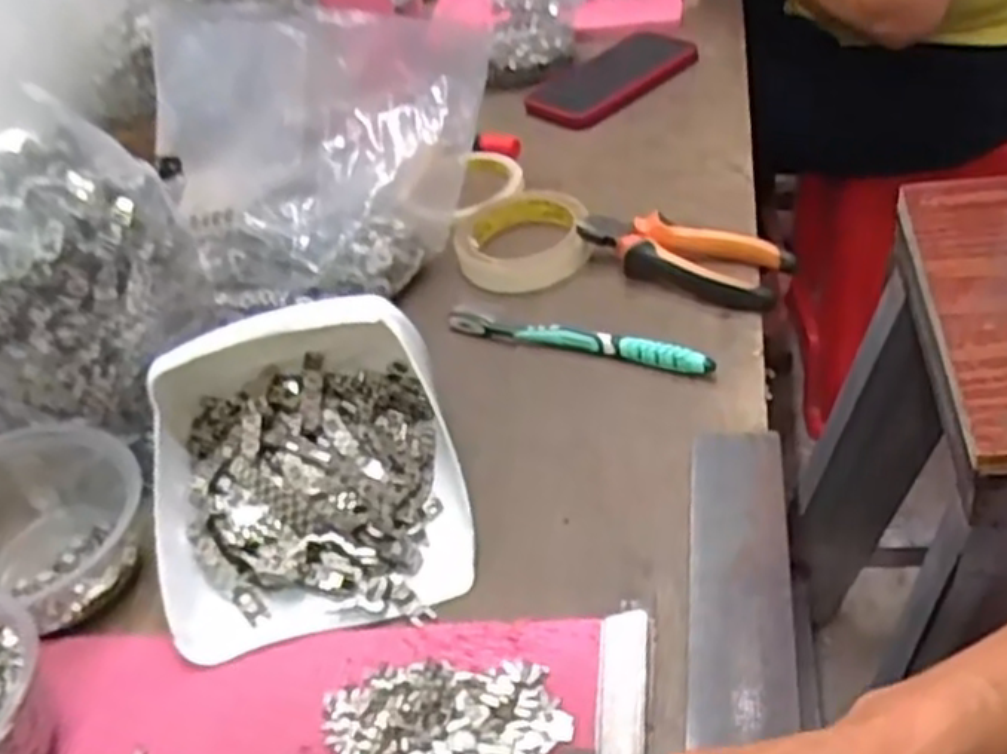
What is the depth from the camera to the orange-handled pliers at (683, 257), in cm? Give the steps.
Edges: (581, 219), (789, 271)
True size across the view ≈ 14.7 cm
Apparent size = √((789 − 581)² + (271 − 219)²) = 214 px
Focal length ≈ 980 px
Distance = focal length × true size / apparent size = 980 × 14.7 / 214 = 67.3 cm
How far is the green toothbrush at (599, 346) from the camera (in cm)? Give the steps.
Edges: (448, 315), (716, 366)
True size across the view ≈ 17.3 cm
Apparent size = √((716 − 448)² + (366 − 315)²) = 273 px
Distance = focal length × true size / apparent size = 980 × 17.3 / 273 = 62.1 cm
